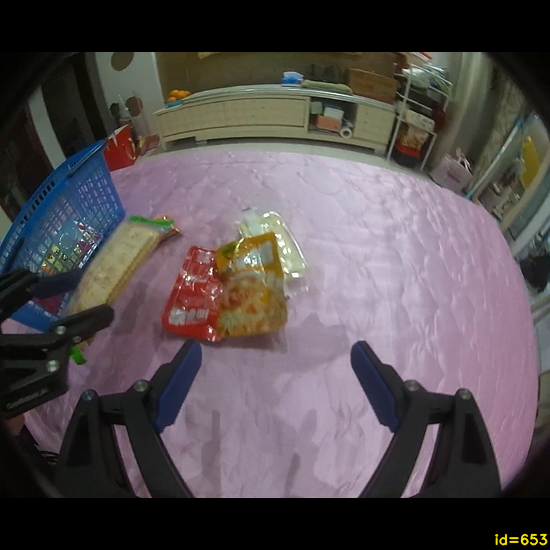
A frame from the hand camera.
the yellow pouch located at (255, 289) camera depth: 17.0 centimeters.
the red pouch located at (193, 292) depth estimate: 17.6 centimeters.
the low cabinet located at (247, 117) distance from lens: 107.1 centimeters.
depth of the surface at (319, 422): 13.2 centimeters.
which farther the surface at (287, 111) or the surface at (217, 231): The surface at (287, 111).
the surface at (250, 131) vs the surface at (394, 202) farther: The surface at (250, 131).
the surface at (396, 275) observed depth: 19.4 centimeters.
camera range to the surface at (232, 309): 16.7 centimeters.
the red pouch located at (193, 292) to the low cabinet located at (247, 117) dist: 144.7 centimeters.
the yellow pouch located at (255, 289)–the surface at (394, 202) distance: 23.9 centimeters.
